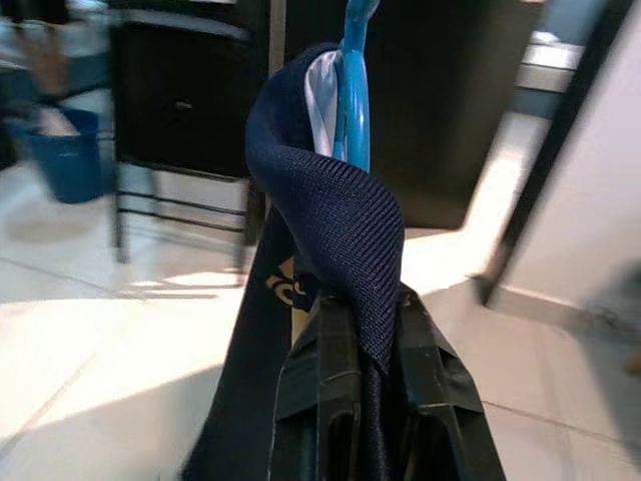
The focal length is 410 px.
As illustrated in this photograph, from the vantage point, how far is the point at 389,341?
0.241 ft

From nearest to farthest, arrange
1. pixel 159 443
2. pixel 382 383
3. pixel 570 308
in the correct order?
pixel 382 383, pixel 159 443, pixel 570 308

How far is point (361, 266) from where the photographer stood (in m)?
0.077

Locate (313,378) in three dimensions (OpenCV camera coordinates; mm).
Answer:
(-1, 24, 66)

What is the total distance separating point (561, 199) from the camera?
96.4 cm

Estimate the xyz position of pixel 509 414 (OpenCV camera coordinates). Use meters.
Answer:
(0.416, 0.400, 0.879)

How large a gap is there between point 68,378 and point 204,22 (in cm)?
87.0

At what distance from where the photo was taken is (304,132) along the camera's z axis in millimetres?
123

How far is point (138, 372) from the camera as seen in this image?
886mm

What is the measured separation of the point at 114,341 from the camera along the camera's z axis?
0.940m

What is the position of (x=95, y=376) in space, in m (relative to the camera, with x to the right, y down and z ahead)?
(-0.487, 0.313, 0.871)

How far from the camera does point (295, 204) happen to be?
0.289 ft

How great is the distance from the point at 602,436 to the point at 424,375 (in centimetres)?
107.1

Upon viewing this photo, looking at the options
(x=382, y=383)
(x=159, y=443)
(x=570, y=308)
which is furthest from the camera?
(x=570, y=308)

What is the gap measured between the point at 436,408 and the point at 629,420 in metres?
1.142

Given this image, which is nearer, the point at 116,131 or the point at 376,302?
the point at 376,302

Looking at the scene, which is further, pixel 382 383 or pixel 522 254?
pixel 522 254

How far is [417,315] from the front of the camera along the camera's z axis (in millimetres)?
80

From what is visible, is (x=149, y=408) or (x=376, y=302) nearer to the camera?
(x=376, y=302)

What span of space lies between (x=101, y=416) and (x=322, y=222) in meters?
0.933

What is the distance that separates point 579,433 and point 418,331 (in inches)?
40.92

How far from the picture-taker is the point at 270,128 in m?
0.124

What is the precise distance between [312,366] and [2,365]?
109.0cm
